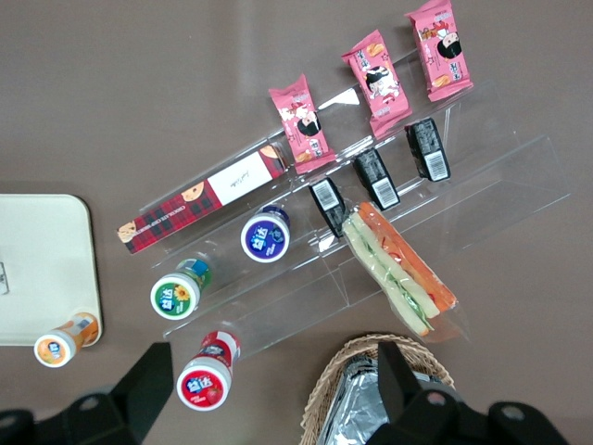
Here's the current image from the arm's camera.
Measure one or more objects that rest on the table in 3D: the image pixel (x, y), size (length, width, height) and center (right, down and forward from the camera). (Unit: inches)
1. white plastic container: [178, 293], [2.3, 2.1, 6.7], [-5.6, 2.9, 20.0] in
2. white plastic container: [55, 349], [2.3, 2.1, 3.4], [-14.4, 7.3, 22.9] in

